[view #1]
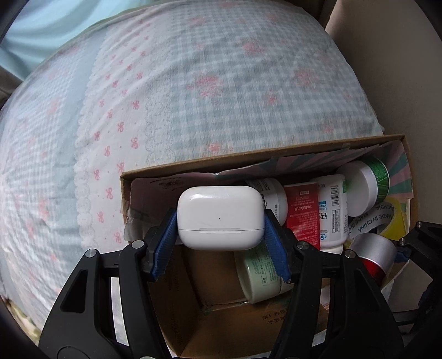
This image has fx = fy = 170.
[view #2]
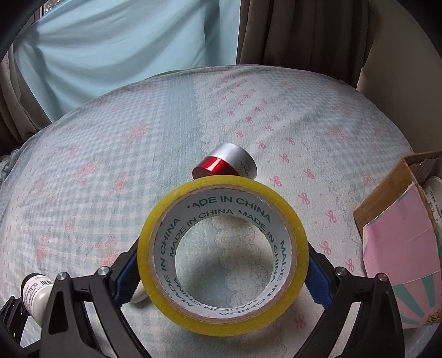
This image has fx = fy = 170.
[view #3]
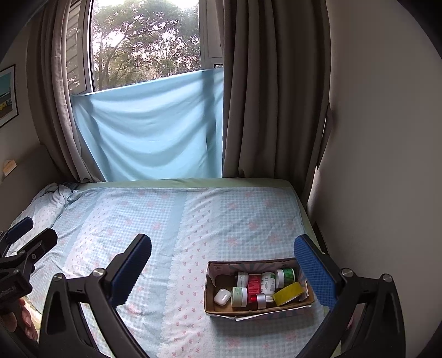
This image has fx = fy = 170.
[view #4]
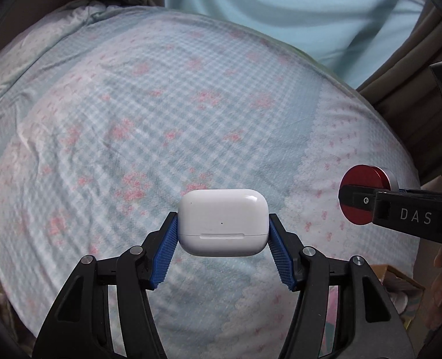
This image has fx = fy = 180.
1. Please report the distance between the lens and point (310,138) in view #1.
20.4 cm
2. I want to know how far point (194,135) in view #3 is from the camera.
103.5 cm
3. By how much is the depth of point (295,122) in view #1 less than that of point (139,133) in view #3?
81.1 cm
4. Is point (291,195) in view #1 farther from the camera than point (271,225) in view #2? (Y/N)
Y
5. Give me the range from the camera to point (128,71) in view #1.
23.3 cm
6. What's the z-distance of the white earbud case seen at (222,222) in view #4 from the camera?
10.3 cm
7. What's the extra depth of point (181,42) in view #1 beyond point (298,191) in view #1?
8.8 cm
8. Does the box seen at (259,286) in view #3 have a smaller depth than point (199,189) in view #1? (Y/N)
N
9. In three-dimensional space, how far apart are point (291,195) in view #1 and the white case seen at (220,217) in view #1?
8.8 cm
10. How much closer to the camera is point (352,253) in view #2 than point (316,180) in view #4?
16.0 cm
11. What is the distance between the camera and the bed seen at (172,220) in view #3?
75.6 cm
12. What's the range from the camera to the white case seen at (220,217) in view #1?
10.4 cm
